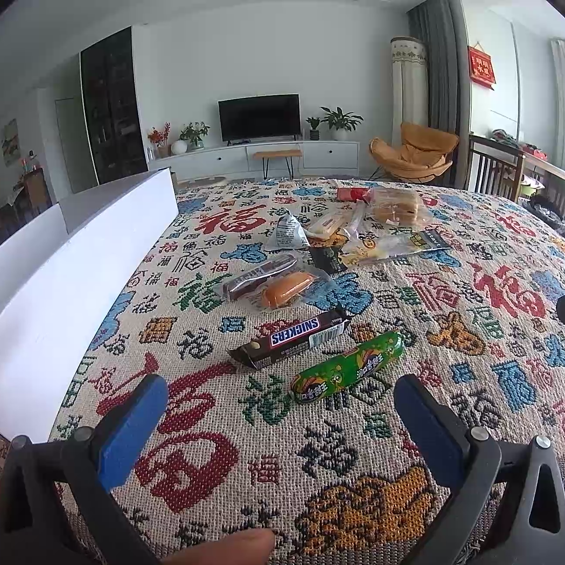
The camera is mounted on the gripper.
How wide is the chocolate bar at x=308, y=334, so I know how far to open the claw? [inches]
0.9 in.

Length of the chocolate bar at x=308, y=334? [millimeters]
101 mm.

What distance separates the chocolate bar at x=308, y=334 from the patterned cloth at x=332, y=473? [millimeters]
108 mm.

